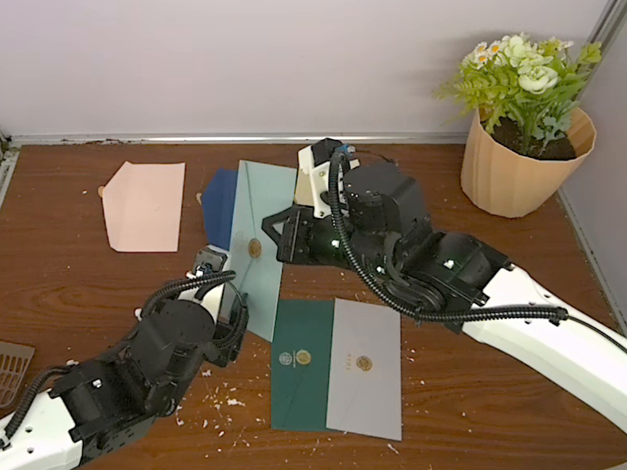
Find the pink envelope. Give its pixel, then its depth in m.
(143, 202), 1.129 m
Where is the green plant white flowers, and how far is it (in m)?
(525, 84), 0.899 m
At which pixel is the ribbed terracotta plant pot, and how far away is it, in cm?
(503, 181), 100.9 cm
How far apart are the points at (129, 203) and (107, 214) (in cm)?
5.9
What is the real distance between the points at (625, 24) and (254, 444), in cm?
94.9
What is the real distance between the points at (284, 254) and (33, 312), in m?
0.55
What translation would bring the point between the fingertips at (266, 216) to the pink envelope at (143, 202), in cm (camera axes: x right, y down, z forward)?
-22.3, -1.0, 39.9
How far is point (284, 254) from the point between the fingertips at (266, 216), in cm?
10.2
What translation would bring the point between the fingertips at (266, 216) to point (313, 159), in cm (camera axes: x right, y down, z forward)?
5.1, -6.9, -6.0
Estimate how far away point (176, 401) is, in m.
0.59
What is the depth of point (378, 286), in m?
0.54
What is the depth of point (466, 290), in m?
0.50
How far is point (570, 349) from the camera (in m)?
0.46
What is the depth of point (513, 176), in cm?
99.9
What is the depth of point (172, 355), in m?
0.55
